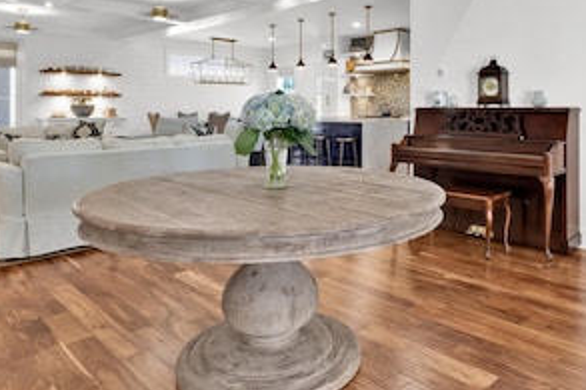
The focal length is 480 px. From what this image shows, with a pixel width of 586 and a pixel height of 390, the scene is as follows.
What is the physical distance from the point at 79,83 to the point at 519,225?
9.34 m

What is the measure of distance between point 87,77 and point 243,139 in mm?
9445

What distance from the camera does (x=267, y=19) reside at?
7.93m

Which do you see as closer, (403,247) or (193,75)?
(403,247)

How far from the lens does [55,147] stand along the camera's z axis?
3992mm

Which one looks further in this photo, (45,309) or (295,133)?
(45,309)

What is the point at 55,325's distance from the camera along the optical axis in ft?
8.89

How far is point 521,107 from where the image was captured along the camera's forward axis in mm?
3482

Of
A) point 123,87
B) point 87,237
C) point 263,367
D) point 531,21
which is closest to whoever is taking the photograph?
point 87,237

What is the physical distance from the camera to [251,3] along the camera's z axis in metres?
6.44

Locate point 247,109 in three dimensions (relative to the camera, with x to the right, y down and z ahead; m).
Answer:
(-0.17, -0.37, 2.02)

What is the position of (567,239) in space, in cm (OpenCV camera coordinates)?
(198, 31, 326)

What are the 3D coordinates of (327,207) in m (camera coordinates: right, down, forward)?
(0.13, 0.03, 1.70)

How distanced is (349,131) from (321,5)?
6.90 feet

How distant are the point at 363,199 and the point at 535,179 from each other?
2.17 metres

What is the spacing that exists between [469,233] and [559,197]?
2.52 ft

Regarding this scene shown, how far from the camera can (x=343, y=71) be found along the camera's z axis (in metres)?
9.89

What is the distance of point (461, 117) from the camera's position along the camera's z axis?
3663 millimetres

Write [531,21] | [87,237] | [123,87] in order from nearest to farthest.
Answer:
1. [87,237]
2. [531,21]
3. [123,87]

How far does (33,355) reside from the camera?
2412 millimetres

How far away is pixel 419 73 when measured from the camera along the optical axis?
14.1 ft

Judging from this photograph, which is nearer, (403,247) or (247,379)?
(247,379)

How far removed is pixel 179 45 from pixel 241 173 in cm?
946
